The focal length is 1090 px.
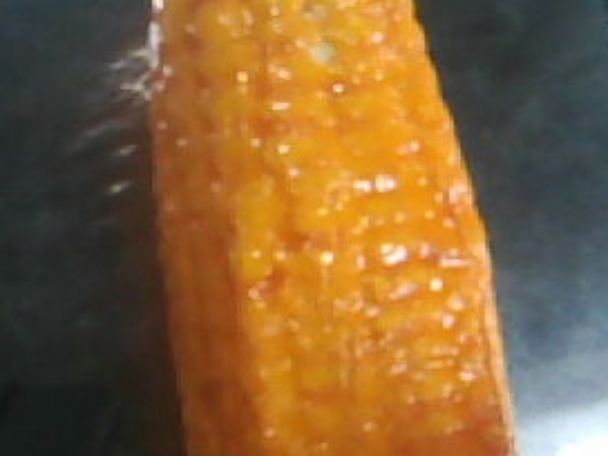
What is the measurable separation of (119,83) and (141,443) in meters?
0.050

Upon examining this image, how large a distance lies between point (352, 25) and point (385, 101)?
0.010 meters

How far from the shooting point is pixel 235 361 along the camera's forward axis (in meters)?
0.126

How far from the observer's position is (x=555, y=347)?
0.172 metres

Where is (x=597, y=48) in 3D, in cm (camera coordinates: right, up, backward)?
(5.0, 3.1, -18.2)

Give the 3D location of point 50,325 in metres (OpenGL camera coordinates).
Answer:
(-0.034, -0.013, -0.153)

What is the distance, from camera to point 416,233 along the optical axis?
0.415 ft

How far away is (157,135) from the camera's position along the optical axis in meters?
0.139

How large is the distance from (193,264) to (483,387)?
1.47 inches

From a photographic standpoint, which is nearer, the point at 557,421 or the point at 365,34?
the point at 365,34

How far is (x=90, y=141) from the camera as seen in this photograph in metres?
0.157

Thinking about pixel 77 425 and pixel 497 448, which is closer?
pixel 77 425

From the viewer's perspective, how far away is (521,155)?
17.5 centimetres

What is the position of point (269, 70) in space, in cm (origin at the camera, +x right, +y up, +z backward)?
(-0.4, 1.8, -12.7)

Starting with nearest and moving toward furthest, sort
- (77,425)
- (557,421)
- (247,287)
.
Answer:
(77,425) → (247,287) → (557,421)

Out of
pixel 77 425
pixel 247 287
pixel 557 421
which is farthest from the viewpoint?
pixel 557 421

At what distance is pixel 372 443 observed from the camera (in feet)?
0.398

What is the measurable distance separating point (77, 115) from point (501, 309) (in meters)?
0.070

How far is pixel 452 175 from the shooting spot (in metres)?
0.130

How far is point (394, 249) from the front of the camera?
4.94 inches

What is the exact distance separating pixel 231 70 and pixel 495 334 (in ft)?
0.145
